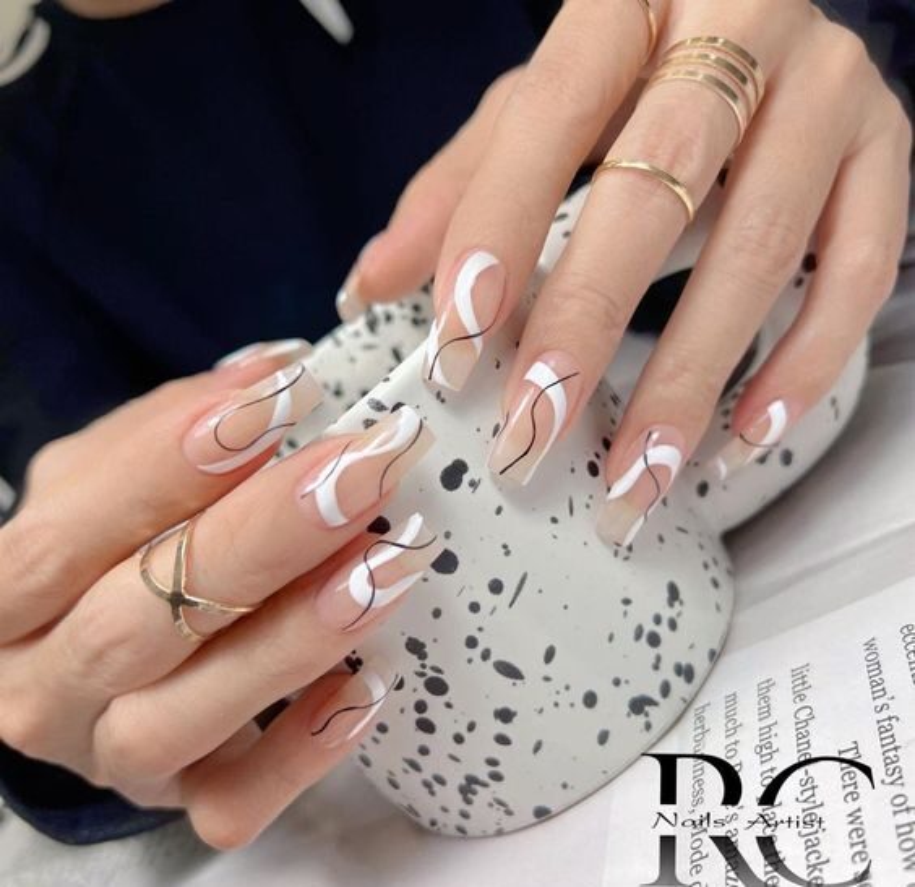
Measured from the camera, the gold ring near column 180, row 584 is 23 cm away.
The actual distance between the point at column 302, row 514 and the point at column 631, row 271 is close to 7 cm.
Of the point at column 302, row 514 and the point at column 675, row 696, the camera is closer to the point at column 302, row 514.
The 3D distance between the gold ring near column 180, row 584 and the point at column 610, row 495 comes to 7 cm.
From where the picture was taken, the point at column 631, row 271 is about 25 cm away.
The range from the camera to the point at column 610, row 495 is 25 cm.
